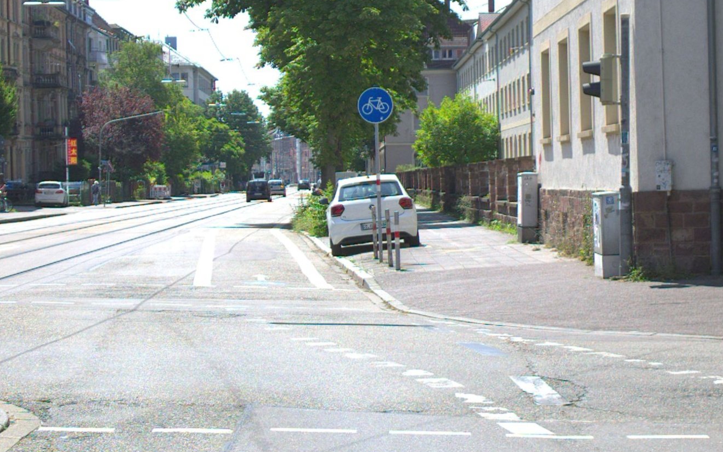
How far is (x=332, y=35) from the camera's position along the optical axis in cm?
5174

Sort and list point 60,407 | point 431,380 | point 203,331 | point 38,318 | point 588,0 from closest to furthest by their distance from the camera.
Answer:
point 60,407, point 431,380, point 203,331, point 38,318, point 588,0

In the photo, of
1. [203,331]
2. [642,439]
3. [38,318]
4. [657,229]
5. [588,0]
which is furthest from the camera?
[588,0]

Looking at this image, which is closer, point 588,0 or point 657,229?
point 657,229

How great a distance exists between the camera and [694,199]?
23.1m

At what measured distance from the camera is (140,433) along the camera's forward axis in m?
11.2

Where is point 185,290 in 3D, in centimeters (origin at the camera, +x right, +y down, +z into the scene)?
(-233, 85, 2486)

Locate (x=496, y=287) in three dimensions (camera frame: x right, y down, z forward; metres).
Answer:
(1.75, 0.79, 24.33)

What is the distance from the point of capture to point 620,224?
2385 cm

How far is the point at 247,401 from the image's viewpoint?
12.6 m

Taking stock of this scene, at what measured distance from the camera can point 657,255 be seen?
23.4m

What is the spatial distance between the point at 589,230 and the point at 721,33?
6.89 metres

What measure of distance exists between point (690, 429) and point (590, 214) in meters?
18.3

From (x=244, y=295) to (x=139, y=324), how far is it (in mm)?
4923

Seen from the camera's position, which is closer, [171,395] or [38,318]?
[171,395]

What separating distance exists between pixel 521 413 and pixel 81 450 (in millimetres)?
3221

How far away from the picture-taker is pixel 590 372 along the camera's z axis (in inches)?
572

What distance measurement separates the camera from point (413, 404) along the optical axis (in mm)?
12512

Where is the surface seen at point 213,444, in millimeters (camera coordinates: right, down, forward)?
(-850, 1247, 10799)

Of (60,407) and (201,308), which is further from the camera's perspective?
(201,308)

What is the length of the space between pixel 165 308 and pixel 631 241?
20.0ft

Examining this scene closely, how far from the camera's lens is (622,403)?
12.8 m

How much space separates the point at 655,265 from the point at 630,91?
141 inches
